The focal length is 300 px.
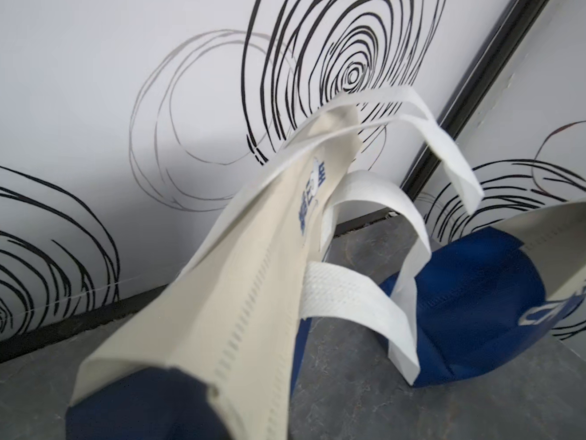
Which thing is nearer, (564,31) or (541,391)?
(541,391)

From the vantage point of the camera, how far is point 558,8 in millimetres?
525

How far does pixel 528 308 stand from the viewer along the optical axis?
0.267 metres

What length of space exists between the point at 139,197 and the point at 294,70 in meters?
0.216

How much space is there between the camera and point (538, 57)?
55.0 cm

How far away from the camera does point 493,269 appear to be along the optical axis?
1.015 ft

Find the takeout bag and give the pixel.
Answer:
[246,300]

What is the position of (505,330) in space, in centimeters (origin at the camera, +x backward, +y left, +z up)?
(-28.5, -18.4, -9.3)

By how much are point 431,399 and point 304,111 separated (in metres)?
0.364

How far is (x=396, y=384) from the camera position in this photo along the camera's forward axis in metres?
0.369

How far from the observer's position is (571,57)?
0.525m

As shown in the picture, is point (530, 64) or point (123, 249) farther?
point (530, 64)

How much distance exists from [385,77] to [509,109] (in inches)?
10.98

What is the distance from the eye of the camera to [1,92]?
0.185m

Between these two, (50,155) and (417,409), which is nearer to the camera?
(50,155)

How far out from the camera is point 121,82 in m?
0.232

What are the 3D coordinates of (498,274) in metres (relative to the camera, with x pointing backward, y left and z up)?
(-0.306, -0.190, -0.050)

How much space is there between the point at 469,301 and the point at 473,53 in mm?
439
